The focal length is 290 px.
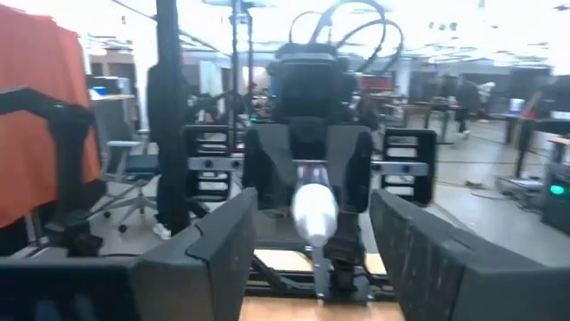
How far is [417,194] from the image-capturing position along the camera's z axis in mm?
215

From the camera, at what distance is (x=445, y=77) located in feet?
14.828

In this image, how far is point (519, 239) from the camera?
261.0cm

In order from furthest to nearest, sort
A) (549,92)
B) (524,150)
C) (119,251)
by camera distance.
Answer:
1. (524,150)
2. (549,92)
3. (119,251)

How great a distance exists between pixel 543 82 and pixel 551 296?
4607 millimetres

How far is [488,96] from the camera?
441.5cm

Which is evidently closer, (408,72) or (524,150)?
(524,150)

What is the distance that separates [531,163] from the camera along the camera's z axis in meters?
4.060

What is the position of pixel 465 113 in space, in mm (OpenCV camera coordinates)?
(2873, -741, 4569)

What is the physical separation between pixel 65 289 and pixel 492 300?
6.7 cm

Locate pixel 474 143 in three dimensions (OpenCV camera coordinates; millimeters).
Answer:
(3305, -299, 5006)

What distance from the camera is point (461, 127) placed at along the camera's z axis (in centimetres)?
474.1

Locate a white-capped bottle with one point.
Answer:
(313, 212)

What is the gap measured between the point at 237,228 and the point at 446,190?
431.3 centimetres

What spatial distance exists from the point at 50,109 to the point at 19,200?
2.433 meters

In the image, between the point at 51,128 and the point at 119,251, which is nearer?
the point at 51,128

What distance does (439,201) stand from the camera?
344.2cm

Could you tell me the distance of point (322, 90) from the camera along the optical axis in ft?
0.751
